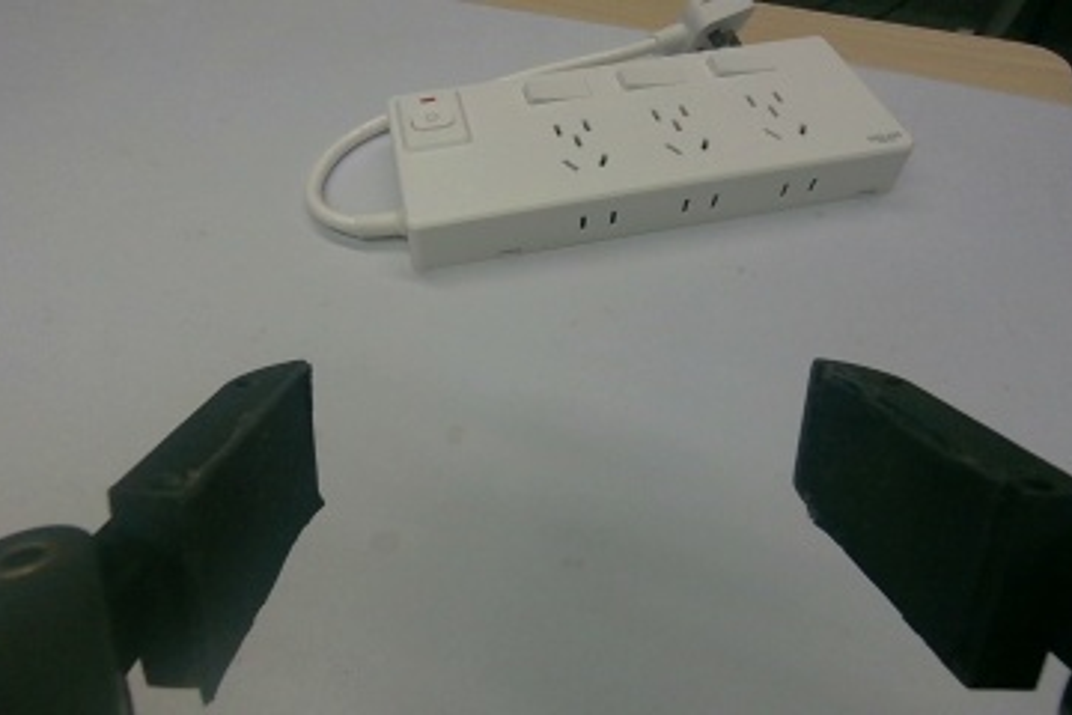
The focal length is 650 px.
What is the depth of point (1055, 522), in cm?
6.5
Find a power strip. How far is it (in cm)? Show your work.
Location: (555, 159)
Endpoints: (399, 184), (878, 107)
Apparent size = sqrt((878 - 399)^2 + (184 - 107)^2) = 485 px
Real size ≈ 20.9 cm
Distance from the camera = focal length * real size / apparent size = 650 * 20.9 / 485 = 28.0 cm
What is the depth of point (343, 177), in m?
0.301
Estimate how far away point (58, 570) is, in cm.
5.8
